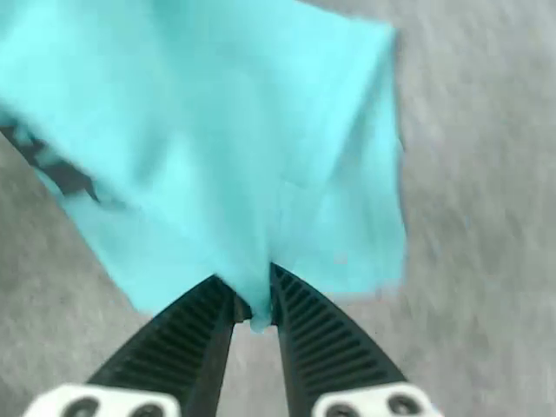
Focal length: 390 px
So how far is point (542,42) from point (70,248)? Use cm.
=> 26.8 cm
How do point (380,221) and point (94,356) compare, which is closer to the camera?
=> point (380,221)
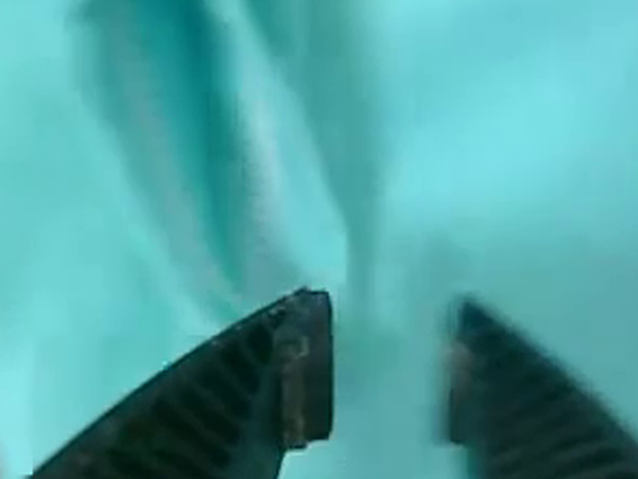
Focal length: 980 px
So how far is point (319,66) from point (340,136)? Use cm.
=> 1.2 cm
